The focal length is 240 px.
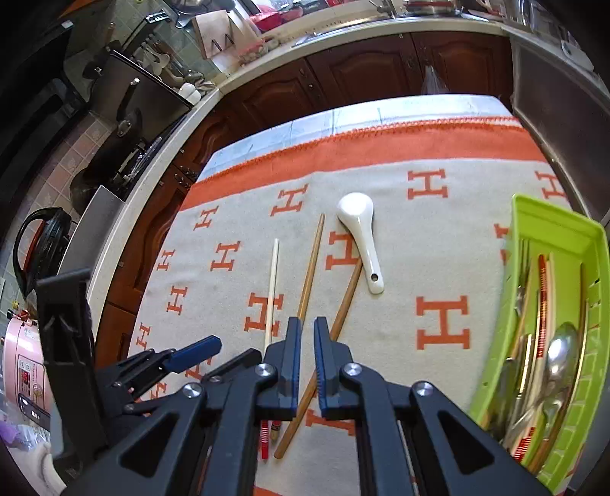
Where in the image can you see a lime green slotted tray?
[570,261]

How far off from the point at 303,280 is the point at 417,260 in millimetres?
112

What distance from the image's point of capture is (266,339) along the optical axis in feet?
0.708

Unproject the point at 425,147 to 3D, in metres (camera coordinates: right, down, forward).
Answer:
(0.153, -0.147, 0.243)

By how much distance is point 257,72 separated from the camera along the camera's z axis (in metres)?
0.603

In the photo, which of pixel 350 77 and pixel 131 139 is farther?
pixel 350 77

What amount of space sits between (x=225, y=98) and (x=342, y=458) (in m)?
1.023

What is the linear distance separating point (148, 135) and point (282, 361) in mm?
1045

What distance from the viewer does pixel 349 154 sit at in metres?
0.292

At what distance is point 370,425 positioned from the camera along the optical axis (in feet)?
0.171

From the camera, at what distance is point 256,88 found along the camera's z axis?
66.9 centimetres

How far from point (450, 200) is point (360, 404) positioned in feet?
0.716

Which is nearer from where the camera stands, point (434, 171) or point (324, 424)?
point (324, 424)

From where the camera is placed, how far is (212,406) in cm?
6.3

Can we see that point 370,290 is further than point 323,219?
No

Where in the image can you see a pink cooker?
[23, 366]

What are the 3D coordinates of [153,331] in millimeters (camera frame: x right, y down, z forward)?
(-251, 113, 312)

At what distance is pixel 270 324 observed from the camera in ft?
0.735

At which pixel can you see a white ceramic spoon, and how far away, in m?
[362,237], 0.211 m

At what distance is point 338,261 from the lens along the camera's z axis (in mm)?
226
